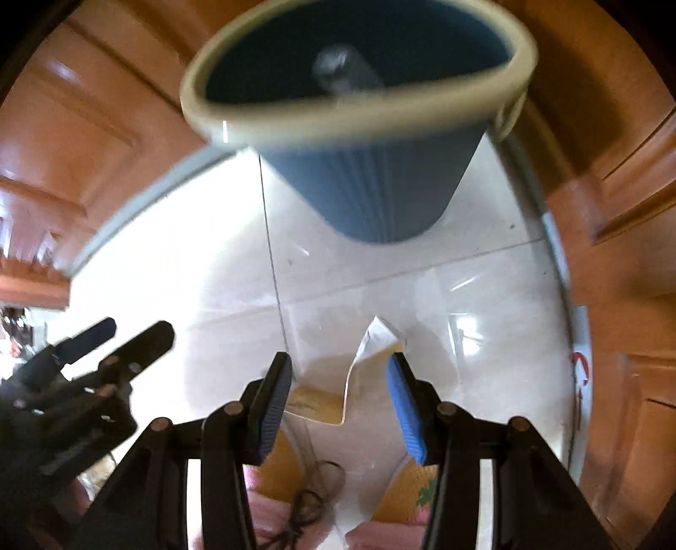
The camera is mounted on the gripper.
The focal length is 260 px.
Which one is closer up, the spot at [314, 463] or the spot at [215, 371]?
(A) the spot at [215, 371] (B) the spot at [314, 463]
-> B
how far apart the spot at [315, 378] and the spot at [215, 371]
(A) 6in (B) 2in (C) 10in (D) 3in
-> A
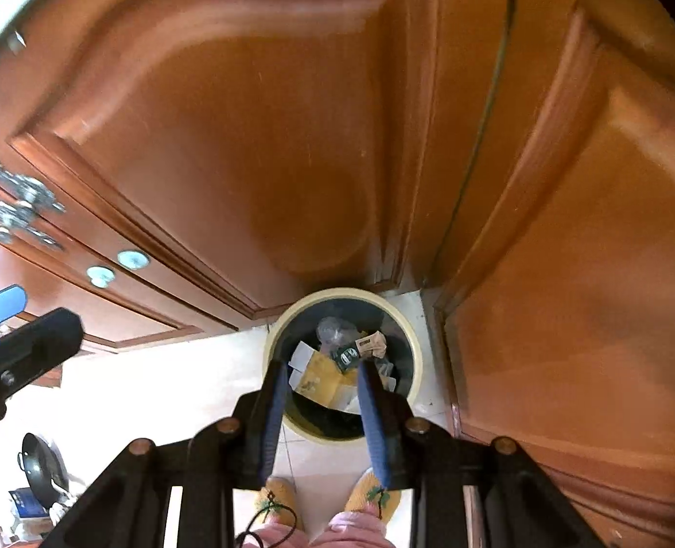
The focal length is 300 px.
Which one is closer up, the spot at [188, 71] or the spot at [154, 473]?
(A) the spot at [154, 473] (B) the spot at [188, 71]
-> A
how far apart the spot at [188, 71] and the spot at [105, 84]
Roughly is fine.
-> 2in
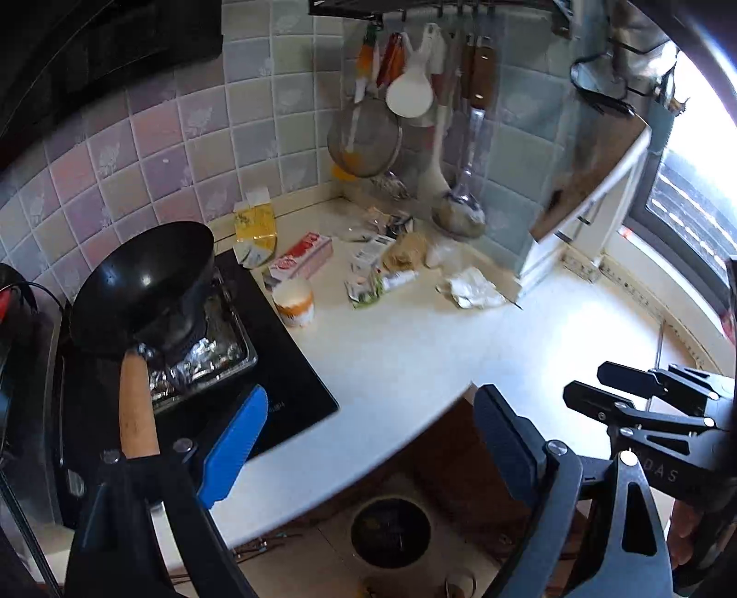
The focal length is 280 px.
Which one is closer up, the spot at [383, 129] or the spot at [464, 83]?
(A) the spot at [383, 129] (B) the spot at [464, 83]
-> B
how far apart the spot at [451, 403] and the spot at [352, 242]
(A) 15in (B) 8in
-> A
